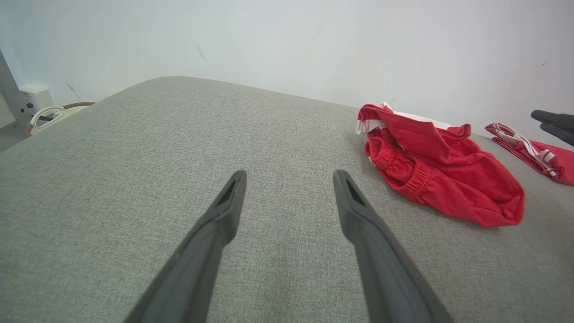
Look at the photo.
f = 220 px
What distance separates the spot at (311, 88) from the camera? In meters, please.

0.606 m

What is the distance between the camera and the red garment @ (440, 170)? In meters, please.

0.231 m

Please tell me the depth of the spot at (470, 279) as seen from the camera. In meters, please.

0.178 m

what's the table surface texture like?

It's a plain grey surface with a fine, speckled, fabric-like grain.

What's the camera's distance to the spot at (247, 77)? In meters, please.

0.603 m

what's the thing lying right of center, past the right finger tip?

It's a crumpled piece of red cloth that looks like a garment with a gathered elastic band.

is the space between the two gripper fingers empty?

Yes, nothing between them.

